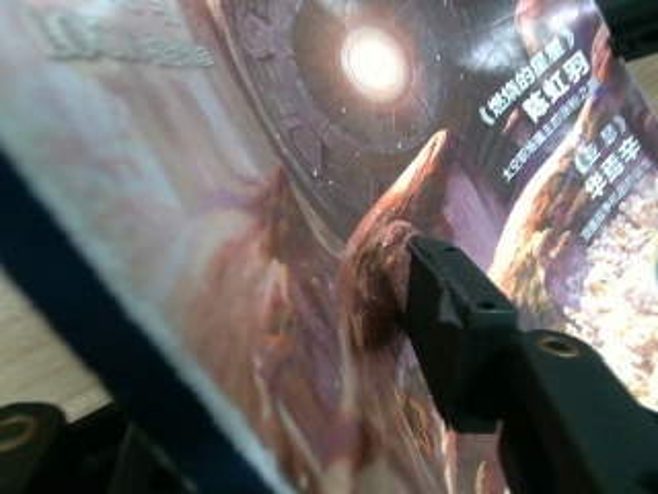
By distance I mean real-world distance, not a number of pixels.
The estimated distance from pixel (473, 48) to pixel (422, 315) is 100 millimetres.
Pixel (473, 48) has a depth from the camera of 145 millimetres.
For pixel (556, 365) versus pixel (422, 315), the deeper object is pixel (422, 315).
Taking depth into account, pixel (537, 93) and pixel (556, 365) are 119 millimetres apart.
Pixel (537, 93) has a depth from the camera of 153 millimetres.
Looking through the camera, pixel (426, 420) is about 120 millimetres away.
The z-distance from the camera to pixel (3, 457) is 47 millimetres.
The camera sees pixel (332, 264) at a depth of 116 millimetres.
